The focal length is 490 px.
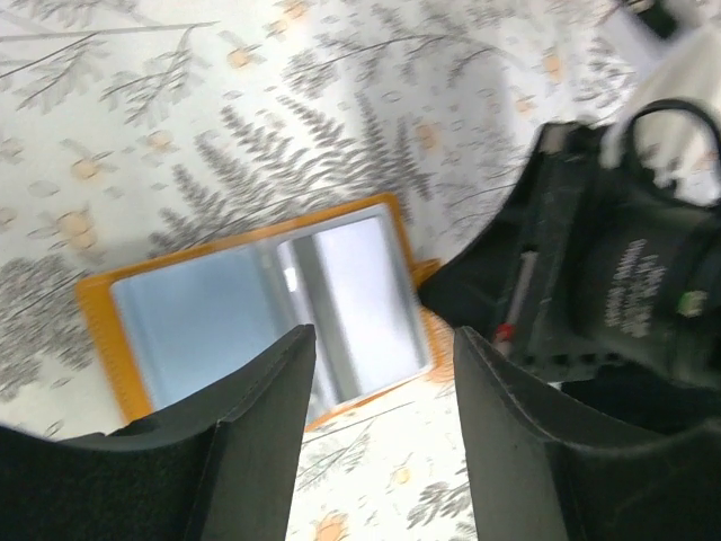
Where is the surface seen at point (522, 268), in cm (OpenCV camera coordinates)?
(6.2, -0.1, 18.0)

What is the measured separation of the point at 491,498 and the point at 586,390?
246 millimetres

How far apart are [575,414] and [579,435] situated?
1.3 cm

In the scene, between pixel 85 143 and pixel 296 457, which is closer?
pixel 296 457

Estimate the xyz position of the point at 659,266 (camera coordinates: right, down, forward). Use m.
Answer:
(0.092, -0.001, 0.142)

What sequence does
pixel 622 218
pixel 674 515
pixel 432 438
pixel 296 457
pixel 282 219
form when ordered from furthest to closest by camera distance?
pixel 432 438 → pixel 282 219 → pixel 622 218 → pixel 296 457 → pixel 674 515

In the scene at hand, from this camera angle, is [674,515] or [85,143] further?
[85,143]

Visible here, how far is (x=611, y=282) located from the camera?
15.5 cm

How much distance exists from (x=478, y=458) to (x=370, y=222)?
0.16 meters

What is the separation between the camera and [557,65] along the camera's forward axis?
1.054ft

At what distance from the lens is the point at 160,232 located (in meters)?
0.23

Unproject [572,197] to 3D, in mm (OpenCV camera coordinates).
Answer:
(72, -25, 159)

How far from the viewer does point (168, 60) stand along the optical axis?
0.756 feet

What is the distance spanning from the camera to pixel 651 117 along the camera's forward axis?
0.17 metres

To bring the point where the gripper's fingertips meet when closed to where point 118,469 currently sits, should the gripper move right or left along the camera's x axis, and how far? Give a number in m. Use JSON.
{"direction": "left", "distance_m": 0.030}

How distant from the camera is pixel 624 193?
16.7 centimetres

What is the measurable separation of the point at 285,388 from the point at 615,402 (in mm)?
273

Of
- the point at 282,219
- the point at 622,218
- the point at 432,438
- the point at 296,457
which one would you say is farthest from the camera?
the point at 432,438

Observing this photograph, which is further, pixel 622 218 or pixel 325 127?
pixel 325 127

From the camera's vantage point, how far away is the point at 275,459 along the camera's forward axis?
10.4 centimetres

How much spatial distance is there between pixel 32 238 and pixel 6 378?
0.06 m

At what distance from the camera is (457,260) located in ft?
0.78

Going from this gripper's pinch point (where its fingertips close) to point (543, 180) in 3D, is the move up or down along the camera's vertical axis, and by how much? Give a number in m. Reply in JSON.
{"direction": "up", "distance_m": 0.054}

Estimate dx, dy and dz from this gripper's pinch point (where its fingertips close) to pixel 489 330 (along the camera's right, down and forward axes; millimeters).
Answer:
(50, 7, 64)

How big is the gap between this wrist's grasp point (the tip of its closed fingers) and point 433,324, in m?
0.13

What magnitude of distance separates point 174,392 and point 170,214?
81mm

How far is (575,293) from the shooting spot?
0.17 meters
